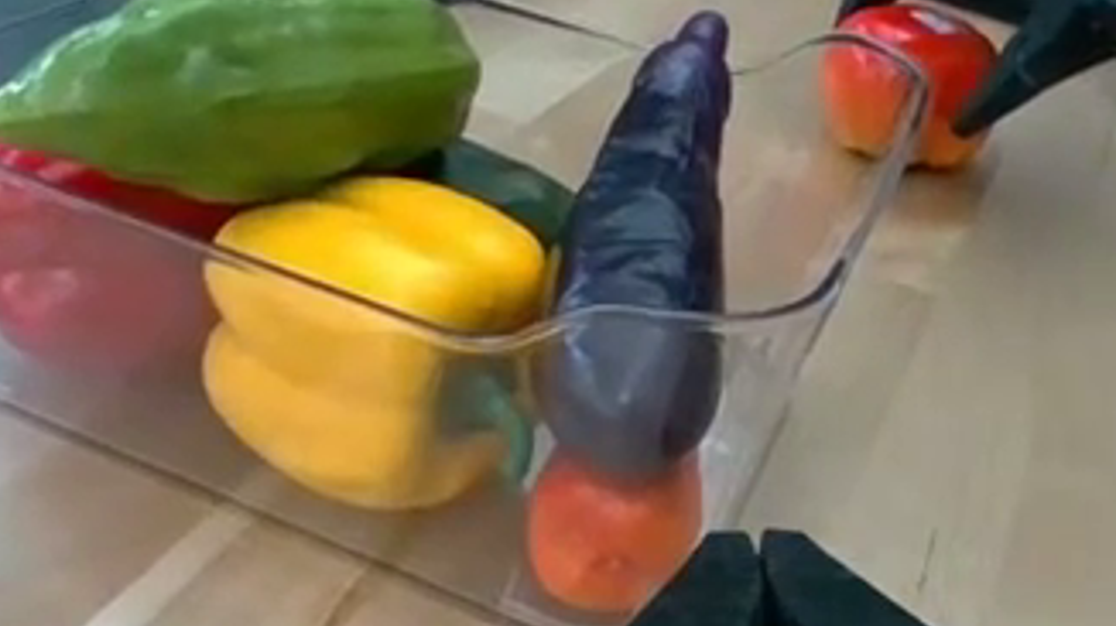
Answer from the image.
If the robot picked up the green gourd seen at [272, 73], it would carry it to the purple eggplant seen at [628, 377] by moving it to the right in the frame.
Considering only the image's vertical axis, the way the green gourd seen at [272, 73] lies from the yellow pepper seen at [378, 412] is up.
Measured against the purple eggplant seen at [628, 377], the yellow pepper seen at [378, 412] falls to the left in the image.
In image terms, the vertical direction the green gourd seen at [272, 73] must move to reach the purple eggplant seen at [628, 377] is down.
